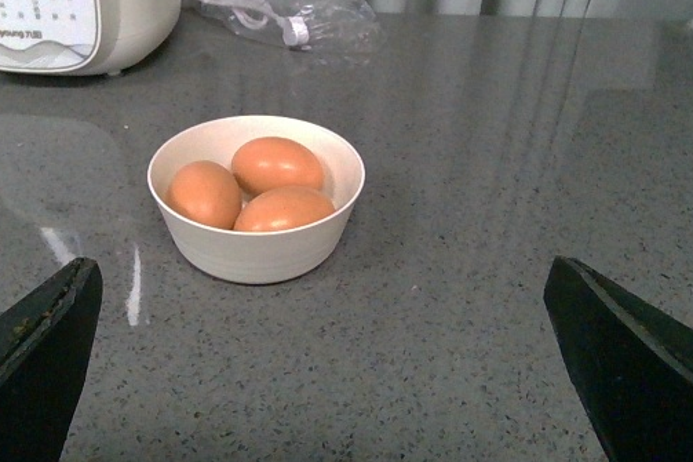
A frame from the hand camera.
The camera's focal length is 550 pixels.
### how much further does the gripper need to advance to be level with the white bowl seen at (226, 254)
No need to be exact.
about 13 centimetres

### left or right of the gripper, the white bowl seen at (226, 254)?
left

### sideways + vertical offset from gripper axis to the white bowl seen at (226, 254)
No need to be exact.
3 centimetres left and 11 centimetres down

